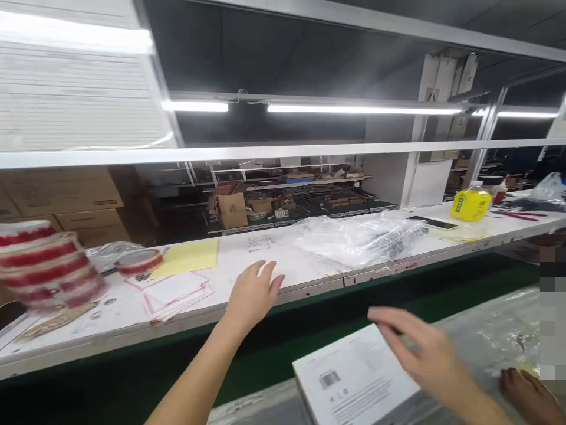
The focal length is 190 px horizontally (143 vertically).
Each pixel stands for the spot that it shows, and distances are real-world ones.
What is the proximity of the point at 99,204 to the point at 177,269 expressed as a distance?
1.822 meters

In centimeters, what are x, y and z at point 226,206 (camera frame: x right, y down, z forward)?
(-53.8, -7.9, 182.7)

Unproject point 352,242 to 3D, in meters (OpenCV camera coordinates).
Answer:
(0.193, 0.110, 0.504)

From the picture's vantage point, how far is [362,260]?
464 mm

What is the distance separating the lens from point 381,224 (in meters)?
0.611

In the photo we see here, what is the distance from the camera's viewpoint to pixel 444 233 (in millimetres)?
616

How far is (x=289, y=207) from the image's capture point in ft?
7.379

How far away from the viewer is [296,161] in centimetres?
243.3

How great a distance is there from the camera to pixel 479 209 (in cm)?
69.8

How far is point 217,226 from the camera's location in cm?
208.7

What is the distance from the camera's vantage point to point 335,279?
0.440 metres

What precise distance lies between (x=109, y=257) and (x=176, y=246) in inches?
6.86

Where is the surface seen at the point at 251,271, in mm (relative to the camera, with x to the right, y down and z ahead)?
(-60, 151, 362)

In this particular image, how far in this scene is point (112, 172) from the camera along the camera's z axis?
2.147m
